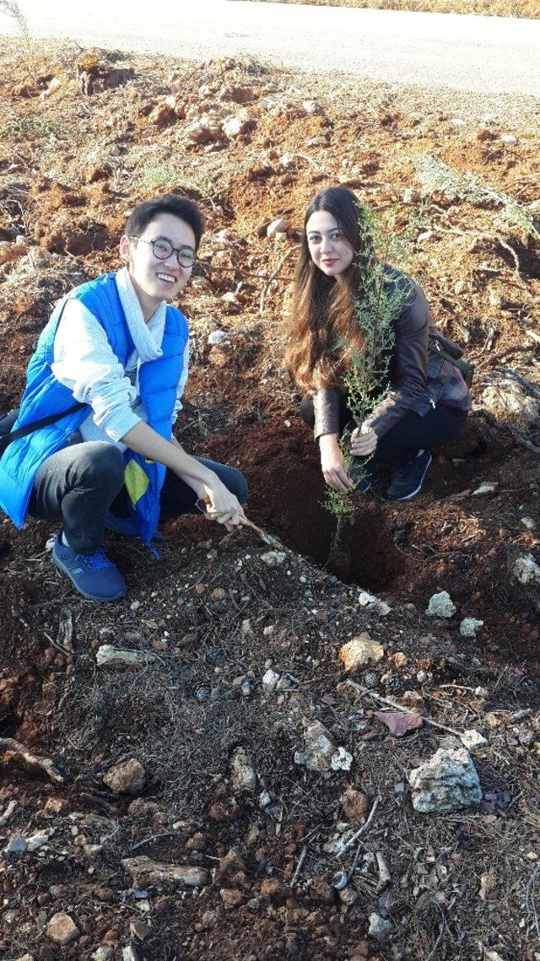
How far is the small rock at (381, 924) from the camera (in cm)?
203.1
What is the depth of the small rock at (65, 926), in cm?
194.8
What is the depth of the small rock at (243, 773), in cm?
238.5
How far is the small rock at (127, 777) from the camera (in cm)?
243.4
